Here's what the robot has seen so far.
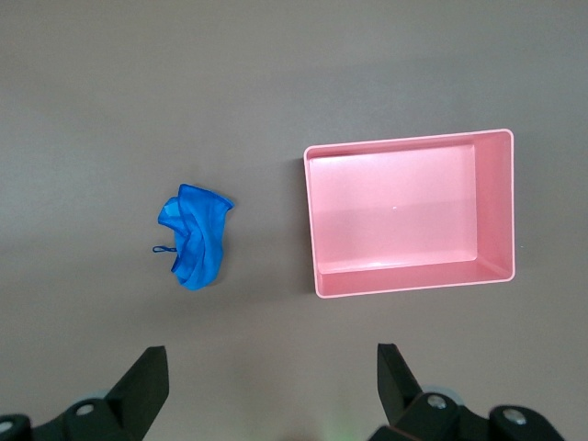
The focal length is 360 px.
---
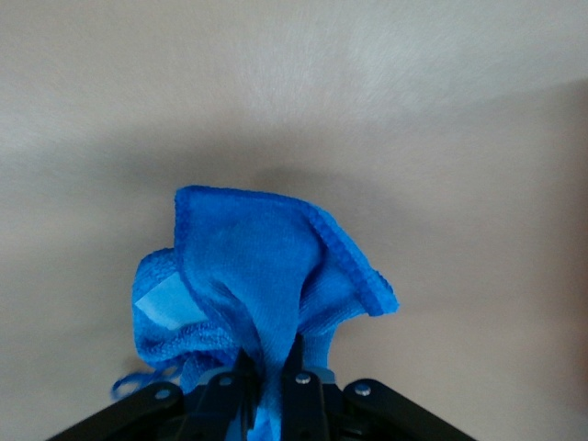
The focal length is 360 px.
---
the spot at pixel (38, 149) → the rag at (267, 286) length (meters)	0.128
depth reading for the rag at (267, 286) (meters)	0.133
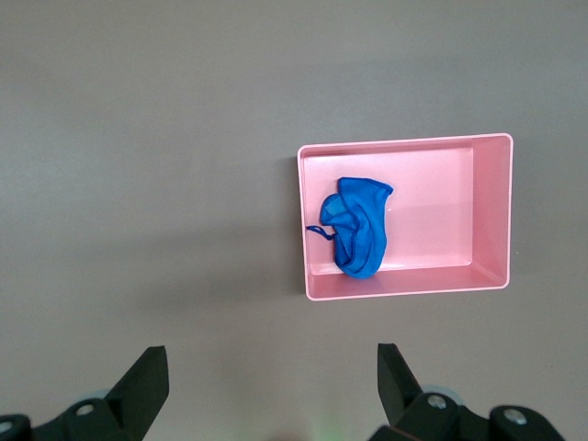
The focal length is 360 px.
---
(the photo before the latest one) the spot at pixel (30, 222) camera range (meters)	0.175
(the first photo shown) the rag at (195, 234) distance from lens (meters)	0.636
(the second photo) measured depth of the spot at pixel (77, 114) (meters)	0.161
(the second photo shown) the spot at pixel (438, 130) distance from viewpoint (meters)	0.168
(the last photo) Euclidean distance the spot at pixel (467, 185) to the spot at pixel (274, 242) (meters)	0.363
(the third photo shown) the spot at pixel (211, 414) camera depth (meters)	0.708
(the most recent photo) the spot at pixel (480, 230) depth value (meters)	0.625
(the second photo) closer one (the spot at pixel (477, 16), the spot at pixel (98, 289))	spot at pixel (477, 16)
